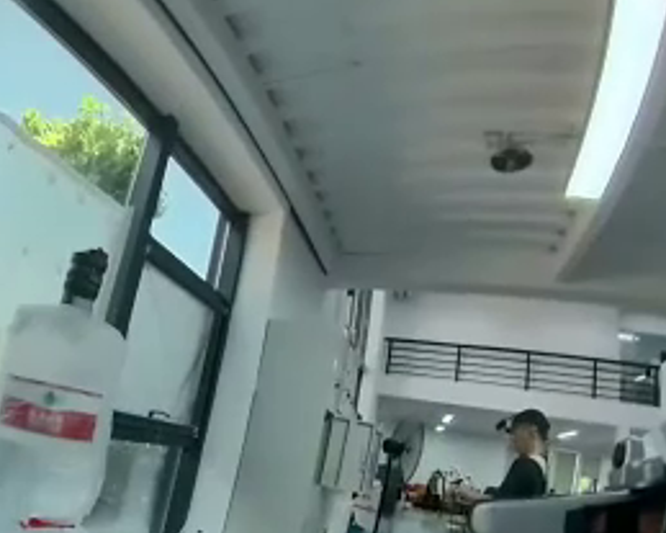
does the camera sit more than 5 m from the spot at column 279, row 436
No.
Estimate the real-world distance between the spot at column 158, row 27 and the spot at column 291, row 155.
1.20 m.
depth of the spot at column 158, row 27
1.43 m.
How far does the spot at column 6, row 101 lie from the point of view of this shot?
1.03 m.
Is it the spot at column 291, row 155 or the spot at column 145, row 410 that's closer to the camera?
The spot at column 145, row 410.
